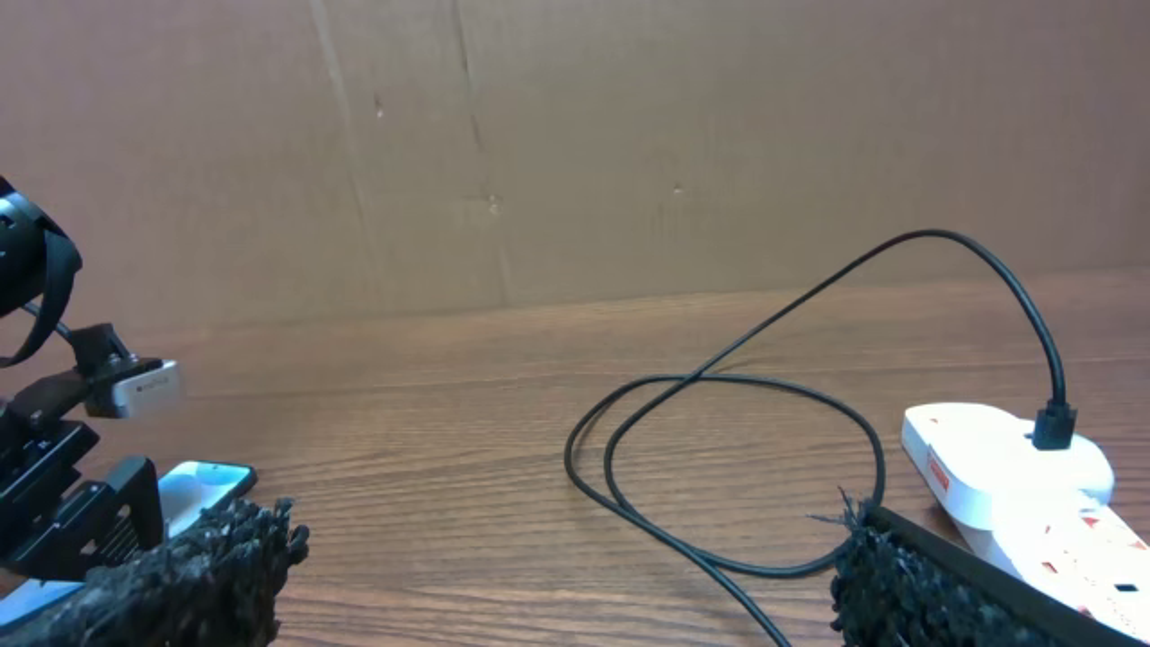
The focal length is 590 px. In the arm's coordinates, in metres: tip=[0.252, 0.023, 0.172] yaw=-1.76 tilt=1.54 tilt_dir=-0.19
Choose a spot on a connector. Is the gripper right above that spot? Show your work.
Connector: pixel (1055, 419)
Spot straight below the gripper: below the picture
Error right in the picture ≈ 0.224 m
Error up in the picture ≈ 0.164 m
Picture right, in the arm's axes = (cos(yaw), sin(yaw)) = (cos(-1.76), sin(-1.76)) = (-0.188, -0.982)
Picture up, in the arm's axes = (-sin(yaw), cos(yaw)) = (0.982, -0.188)
Move = error right × picture right + error up × picture up = 0.224 × (-0.188, -0.982) + 0.164 × (0.982, -0.188) = (0.119, -0.251) m
Target = tip + move = (0.252, 0.023) + (0.119, -0.251) = (0.371, -0.228) m
Length of the move = √(0.119² + (-0.251)²) = 0.278 m
Lined up (within 0.02 m)? 0.278 ≥ 0.02, so no
